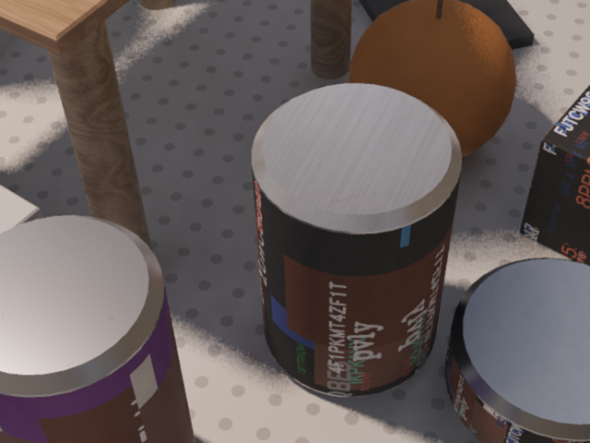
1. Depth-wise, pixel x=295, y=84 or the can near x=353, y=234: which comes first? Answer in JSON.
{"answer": "can near x=353, y=234"}
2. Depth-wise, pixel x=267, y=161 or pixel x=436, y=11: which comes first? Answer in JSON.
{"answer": "pixel x=267, y=161"}
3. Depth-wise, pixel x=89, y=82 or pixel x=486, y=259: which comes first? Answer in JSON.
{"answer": "pixel x=89, y=82"}
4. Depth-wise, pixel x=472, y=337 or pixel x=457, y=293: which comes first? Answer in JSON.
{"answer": "pixel x=472, y=337"}
